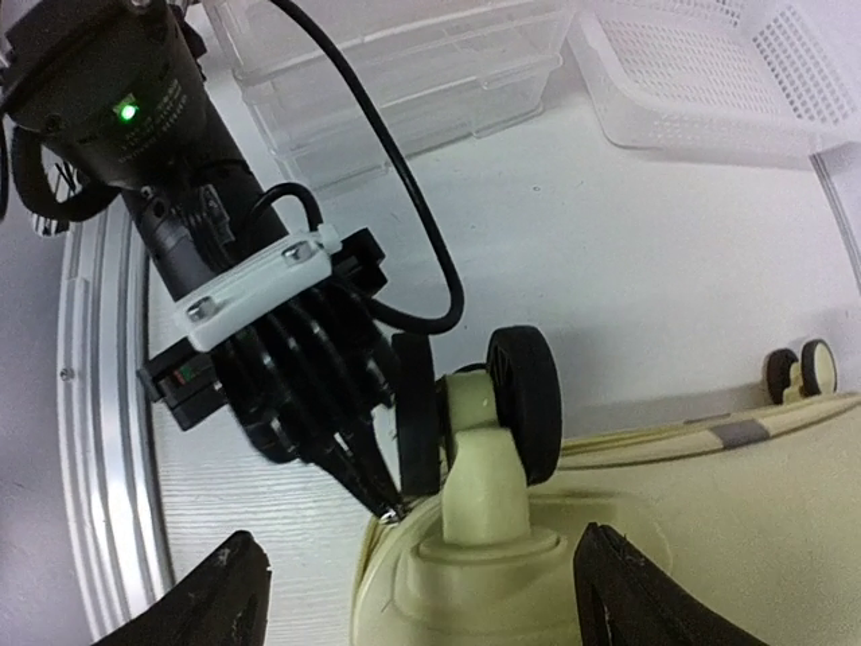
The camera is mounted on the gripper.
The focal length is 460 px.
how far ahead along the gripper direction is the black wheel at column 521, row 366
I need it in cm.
Something like 5.0 cm.

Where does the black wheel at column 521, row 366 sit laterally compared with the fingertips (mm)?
Just about 28 mm right.

